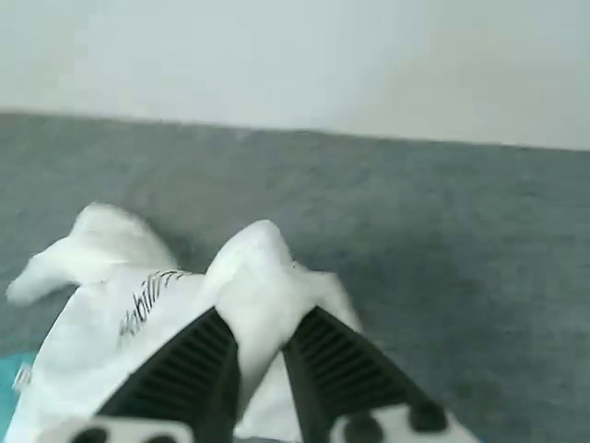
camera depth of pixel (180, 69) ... 0.37 meters
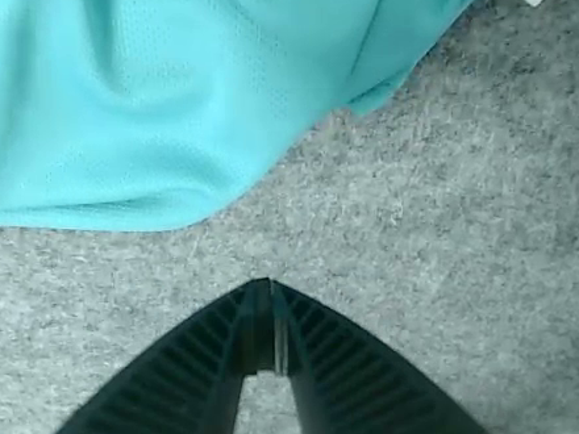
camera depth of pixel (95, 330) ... 0.21 meters
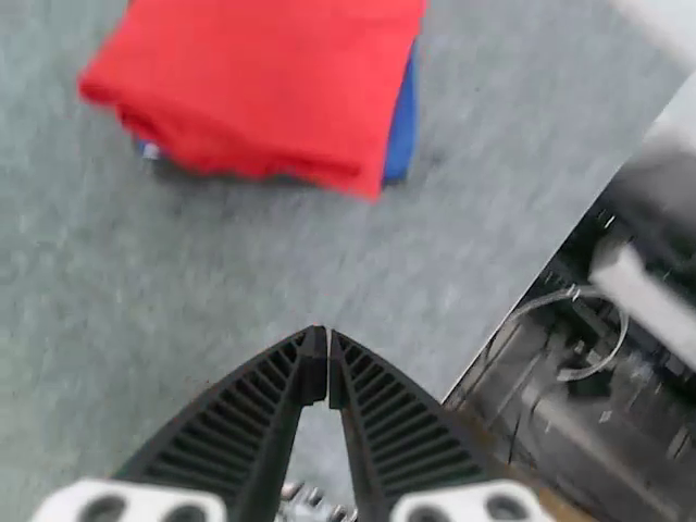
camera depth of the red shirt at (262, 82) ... 0.24 meters
